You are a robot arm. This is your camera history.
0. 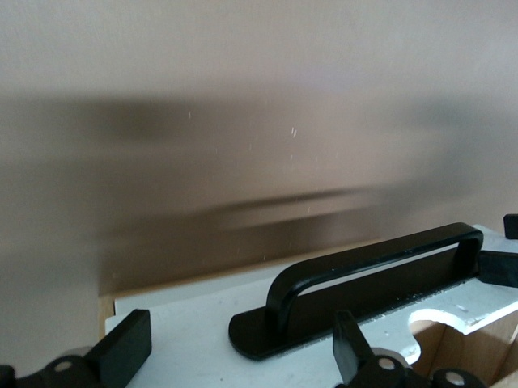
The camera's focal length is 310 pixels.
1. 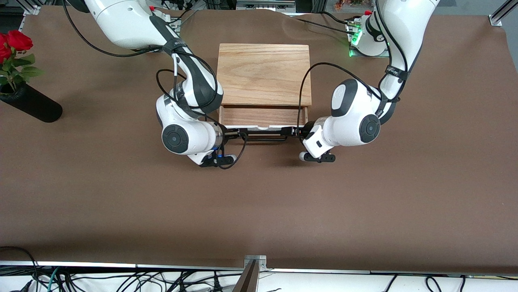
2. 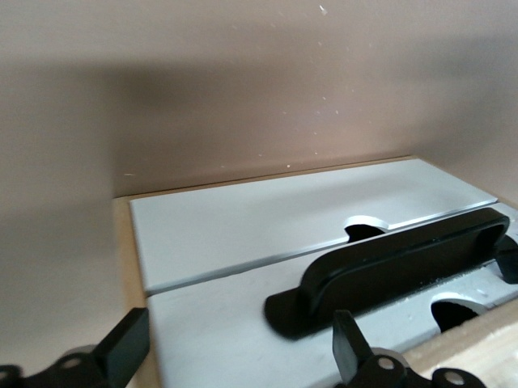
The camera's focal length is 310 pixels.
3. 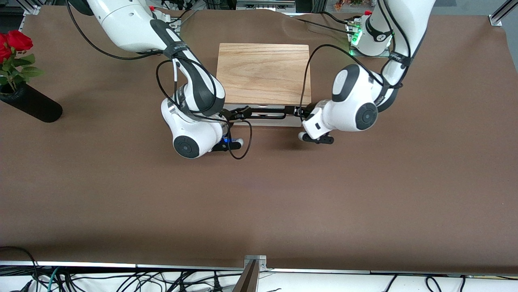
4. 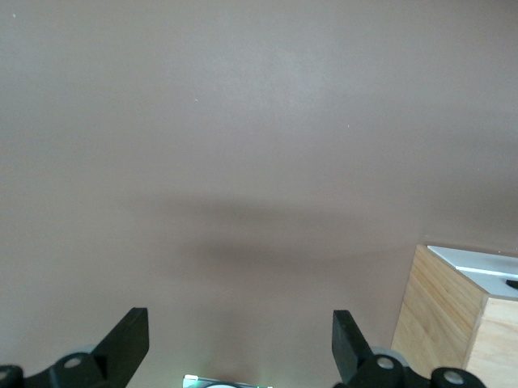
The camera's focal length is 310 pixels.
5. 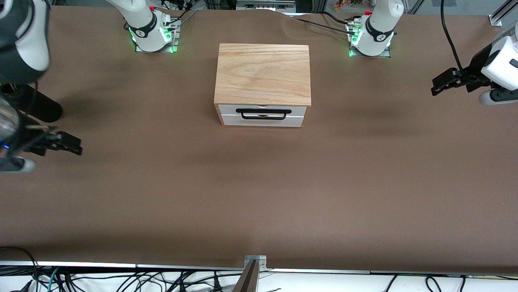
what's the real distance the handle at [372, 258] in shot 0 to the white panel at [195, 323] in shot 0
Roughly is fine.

approx 11 centimeters

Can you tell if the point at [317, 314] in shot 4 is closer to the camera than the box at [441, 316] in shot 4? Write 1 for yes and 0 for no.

0

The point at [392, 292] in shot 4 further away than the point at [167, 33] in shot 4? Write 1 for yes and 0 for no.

1

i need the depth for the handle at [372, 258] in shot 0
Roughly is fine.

Around 19 centimeters.

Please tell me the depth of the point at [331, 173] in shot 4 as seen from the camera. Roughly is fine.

Somewhere near 58 centimeters.

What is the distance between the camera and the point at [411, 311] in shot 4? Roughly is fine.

About 60 centimeters from the camera.

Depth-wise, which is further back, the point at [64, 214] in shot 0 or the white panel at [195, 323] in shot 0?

the point at [64, 214] in shot 0

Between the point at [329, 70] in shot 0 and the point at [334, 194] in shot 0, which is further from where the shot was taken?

I think the point at [334, 194] in shot 0.

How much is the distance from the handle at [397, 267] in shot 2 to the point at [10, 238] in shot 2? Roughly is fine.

Roughly 28 centimeters.

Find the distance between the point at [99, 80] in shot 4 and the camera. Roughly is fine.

It's 56 centimeters away.

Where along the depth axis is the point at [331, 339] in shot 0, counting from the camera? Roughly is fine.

17 centimeters from the camera.

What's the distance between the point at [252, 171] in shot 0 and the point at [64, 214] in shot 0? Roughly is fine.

approx 16 centimeters

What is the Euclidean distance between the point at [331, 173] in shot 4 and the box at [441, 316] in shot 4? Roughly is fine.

Looks like 30 centimeters.

